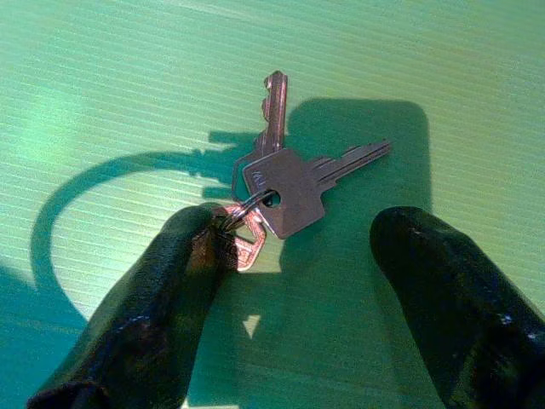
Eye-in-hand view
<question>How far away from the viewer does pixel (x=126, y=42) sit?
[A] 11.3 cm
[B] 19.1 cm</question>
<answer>A</answer>
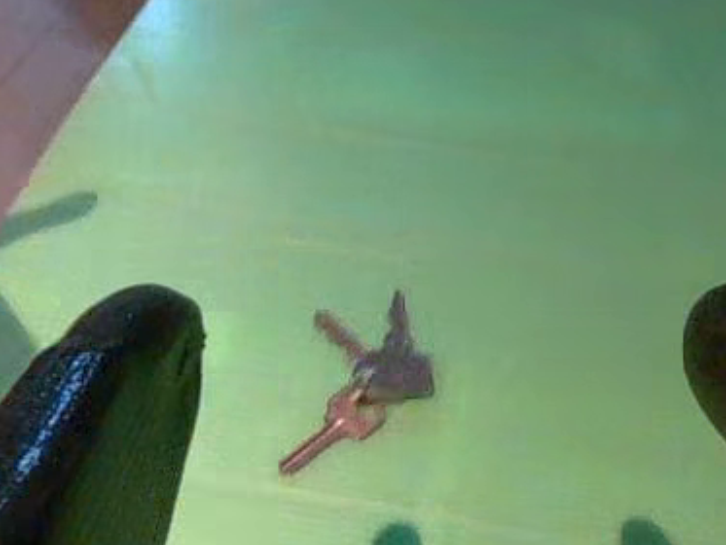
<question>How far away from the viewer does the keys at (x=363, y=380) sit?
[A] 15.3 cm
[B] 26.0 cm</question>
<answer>B</answer>
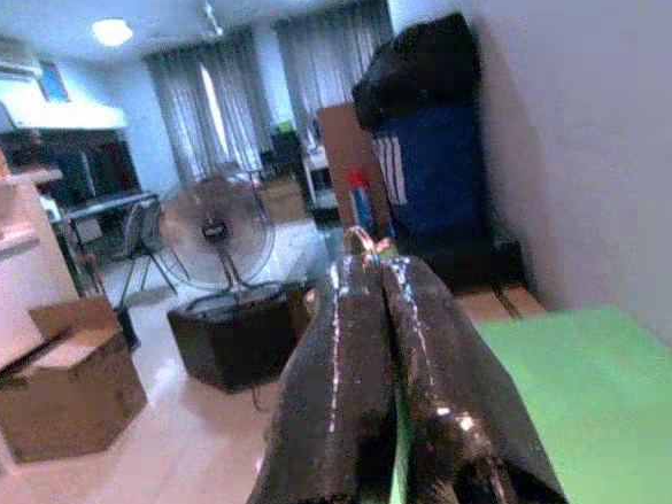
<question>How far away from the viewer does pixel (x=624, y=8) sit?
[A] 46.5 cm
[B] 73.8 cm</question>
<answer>A</answer>
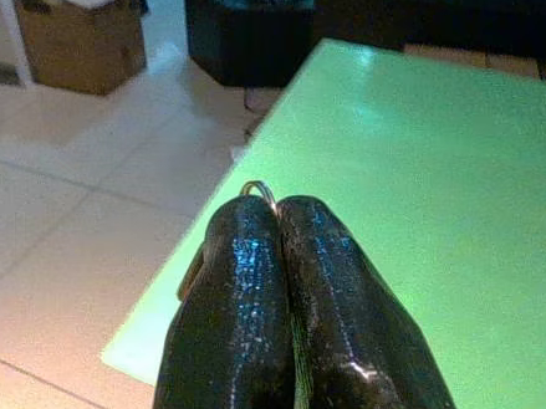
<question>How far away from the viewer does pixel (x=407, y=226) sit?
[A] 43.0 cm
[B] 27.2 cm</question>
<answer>A</answer>
